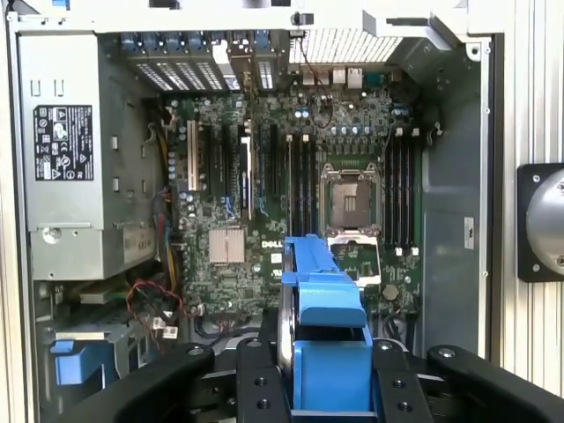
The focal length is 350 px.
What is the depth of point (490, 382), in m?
0.087
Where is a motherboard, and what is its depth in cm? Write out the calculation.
Location: (273, 166)
Edge pixels: (173, 202), (420, 193)
Span in the image = √((420 − 173)² + (202 − 193)²) = 247 px
True span ≈ 31.4 cm
Depth = focal length × true span / span in the image = 350 × 31.4 / 247 = 44.5 cm
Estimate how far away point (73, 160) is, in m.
0.293
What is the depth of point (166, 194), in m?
0.408
